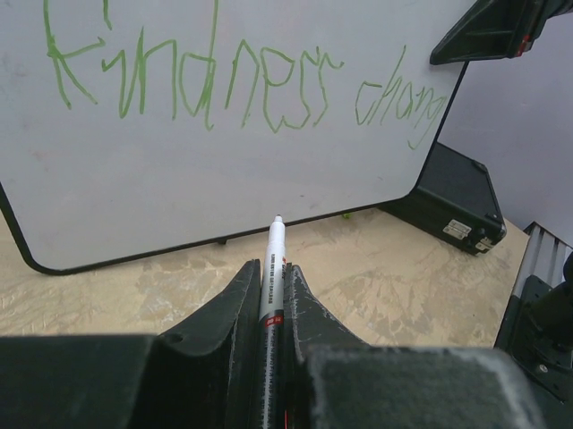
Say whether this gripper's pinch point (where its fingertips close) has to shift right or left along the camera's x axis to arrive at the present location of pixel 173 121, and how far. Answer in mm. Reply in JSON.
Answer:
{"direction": "left", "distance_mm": 85}

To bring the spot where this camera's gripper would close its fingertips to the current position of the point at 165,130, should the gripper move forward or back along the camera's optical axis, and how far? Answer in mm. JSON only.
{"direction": "forward", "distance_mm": 124}

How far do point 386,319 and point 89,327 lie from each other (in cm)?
28.3

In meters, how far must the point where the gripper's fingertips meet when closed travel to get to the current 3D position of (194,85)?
0.185

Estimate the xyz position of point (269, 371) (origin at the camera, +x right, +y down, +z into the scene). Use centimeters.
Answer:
(-0.6, 4.4, 9.9)

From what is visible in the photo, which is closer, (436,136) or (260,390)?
(260,390)

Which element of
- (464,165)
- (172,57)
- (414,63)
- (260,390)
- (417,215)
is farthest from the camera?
(464,165)

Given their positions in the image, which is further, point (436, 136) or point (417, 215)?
point (417, 215)

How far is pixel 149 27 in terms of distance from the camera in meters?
0.233

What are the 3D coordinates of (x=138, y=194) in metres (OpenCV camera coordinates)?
(-0.127, -0.019, 0.287)

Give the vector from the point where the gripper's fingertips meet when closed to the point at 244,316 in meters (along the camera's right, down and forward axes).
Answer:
(-0.005, 0.004, -0.050)

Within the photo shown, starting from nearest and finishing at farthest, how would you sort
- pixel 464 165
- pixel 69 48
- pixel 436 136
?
pixel 69 48 → pixel 436 136 → pixel 464 165

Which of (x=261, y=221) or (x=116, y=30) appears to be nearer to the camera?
(x=116, y=30)

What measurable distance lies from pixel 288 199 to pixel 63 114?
205mm

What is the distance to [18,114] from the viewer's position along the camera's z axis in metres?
0.224

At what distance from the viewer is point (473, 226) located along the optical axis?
1.626 ft

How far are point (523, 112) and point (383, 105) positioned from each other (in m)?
0.423

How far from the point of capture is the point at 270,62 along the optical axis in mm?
283

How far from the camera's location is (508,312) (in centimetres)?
45.8

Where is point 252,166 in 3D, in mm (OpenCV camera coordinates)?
(-36, -47, 324)

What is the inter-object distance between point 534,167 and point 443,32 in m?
0.433

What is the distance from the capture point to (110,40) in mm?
227

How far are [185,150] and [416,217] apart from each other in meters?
0.358

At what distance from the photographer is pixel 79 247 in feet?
0.940

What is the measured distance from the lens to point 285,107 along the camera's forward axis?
31.0 centimetres

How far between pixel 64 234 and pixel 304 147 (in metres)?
0.220

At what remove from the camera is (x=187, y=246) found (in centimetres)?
33.5
